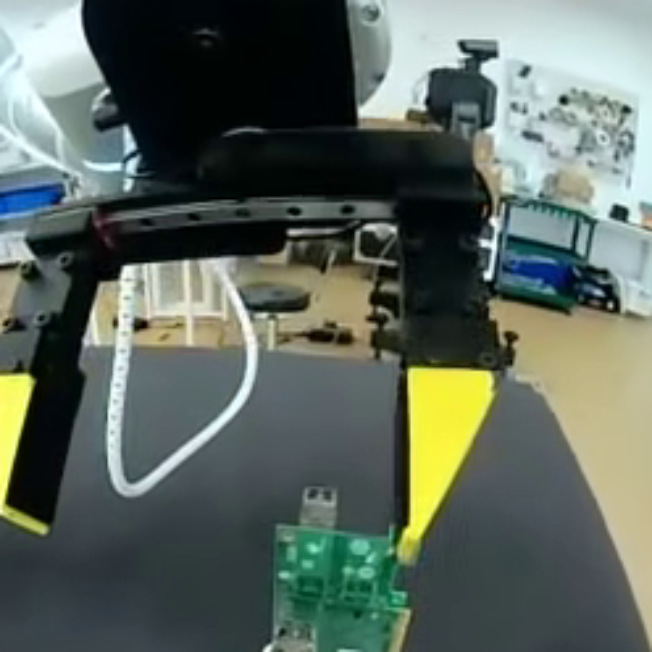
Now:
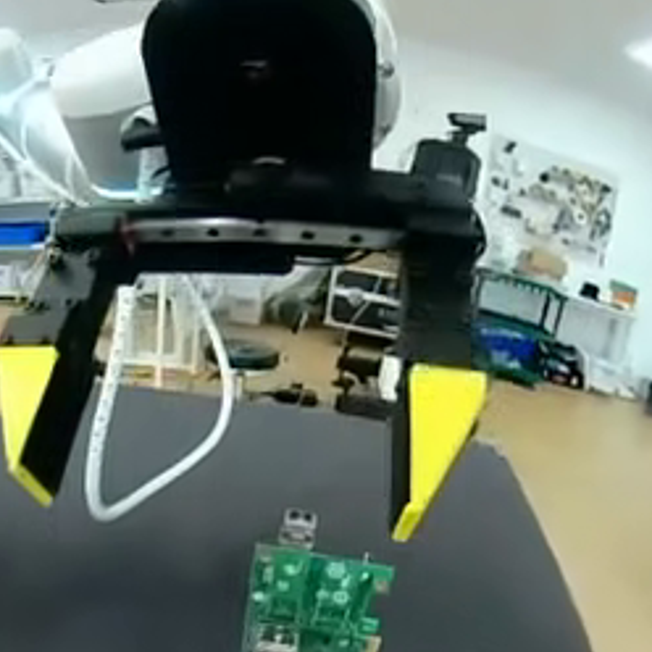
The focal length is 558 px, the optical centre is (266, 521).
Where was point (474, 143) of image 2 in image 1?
[488, 69]
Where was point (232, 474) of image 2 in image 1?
[263, 430]
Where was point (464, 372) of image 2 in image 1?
[467, 369]
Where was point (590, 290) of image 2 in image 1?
[619, 212]
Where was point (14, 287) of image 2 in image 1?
hidden
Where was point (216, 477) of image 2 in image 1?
[248, 432]
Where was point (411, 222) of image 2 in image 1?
[402, 189]
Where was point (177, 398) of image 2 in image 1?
[201, 357]
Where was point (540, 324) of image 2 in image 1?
[571, 248]
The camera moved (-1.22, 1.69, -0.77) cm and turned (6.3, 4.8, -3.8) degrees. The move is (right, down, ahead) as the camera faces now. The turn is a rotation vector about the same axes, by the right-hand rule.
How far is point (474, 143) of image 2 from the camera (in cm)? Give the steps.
In image 1: (488, 69)
Lens distortion: too large to triangulate
Depth by eye ≈ 318.2 cm
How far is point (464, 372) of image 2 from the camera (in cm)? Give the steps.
In image 1: (467, 369)
Lens distortion: too large to triangulate
Depth by eye ≈ 12.0 cm
